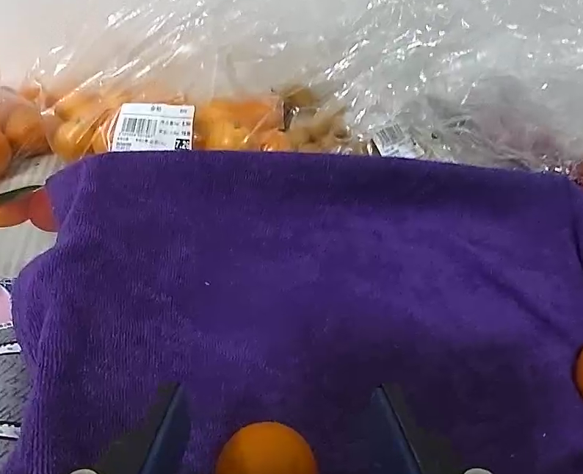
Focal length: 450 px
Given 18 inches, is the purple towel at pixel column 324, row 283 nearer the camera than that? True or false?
true
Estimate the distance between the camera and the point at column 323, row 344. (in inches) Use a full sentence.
The point at column 323, row 344 appears at a camera distance of 7.4 inches.
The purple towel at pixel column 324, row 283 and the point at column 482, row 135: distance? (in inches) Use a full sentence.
As the crow flies, the purple towel at pixel column 324, row 283 to the point at column 482, row 135 is 6.8 inches.
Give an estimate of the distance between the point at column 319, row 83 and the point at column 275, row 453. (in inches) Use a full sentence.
The 3D distance between the point at column 319, row 83 and the point at column 275, row 453 comes to 10.0 inches.
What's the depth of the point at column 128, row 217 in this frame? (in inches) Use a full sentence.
From the lens, the point at column 128, row 217 is about 7.9 inches away.
